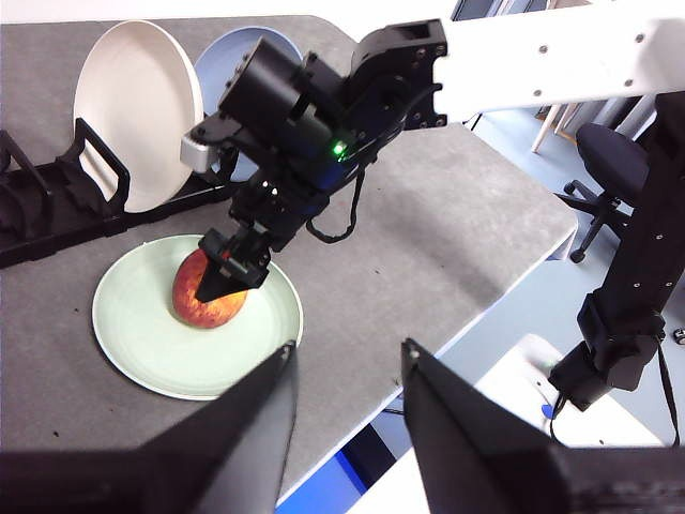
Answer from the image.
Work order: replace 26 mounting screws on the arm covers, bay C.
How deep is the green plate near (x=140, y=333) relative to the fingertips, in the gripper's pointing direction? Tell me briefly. 0.31 metres or so.
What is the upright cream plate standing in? A black dish rack
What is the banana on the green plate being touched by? It's not a banana; a robot gripper is touching a round, reddish fruit.
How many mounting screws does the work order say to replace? 26 screws
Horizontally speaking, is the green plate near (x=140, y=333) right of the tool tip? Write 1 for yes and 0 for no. 0
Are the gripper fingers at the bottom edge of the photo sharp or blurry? Blurry
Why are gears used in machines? Gears pass on turning motion and can change its speed, force or direction.
